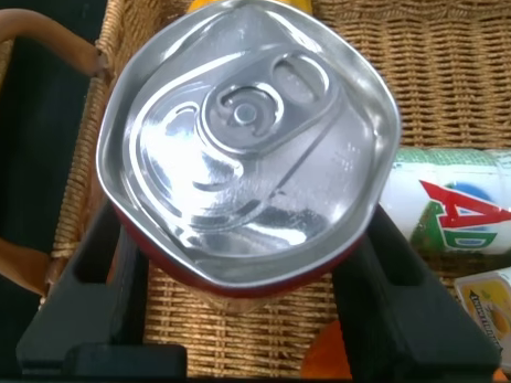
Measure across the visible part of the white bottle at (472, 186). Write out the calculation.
Actual size ~ 4.8 cm
Opposite edges: (472, 252), (473, 150)
Size in pixels = sqrt((473 - 472)**2 + (252 - 150)**2) = 102 px
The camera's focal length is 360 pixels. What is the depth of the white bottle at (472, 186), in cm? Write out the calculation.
Depth = focal length * actual size / size in pixels = 360 * 4.8 / 102 = 16.9 cm
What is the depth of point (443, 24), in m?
0.245
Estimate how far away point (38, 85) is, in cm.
27.0
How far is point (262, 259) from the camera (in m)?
0.080
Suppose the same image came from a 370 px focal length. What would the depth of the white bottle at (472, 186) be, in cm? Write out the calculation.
Depth = focal length * actual size / size in pixels = 370 * 4.8 / 102 = 17.4 cm
